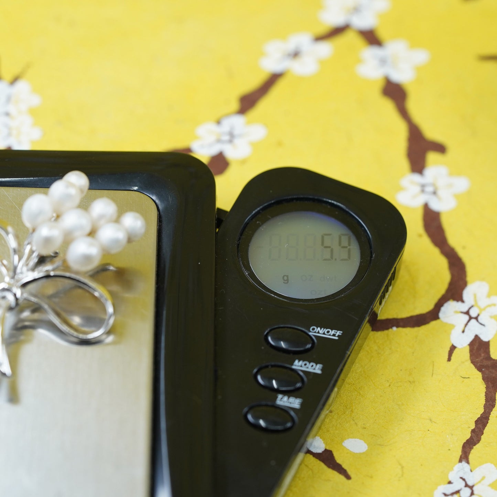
(1) Based on this photo, what's the distance between the pearl cluster at (78, 223) and the rounded black bezel at (311, 207)? I need it in centimeters. No need to be exact.
Solution: 5 centimeters.
(2) The point at (396, 334) and the white pearl bead at (83, 254): which of them is farther from the lens?
Solution: The point at (396, 334).
(3) Work out how much farther the rounded black bezel at (311, 207) lies from the camera than the pearl cluster at (78, 223) does. I need it in centimeters. No need to be exact.
Solution: 3 centimeters.
(4) From the point at (473, 140), how far is the white pearl bead at (83, 254)? I need it in centimeters. No need to be exact.
Solution: 10 centimeters.
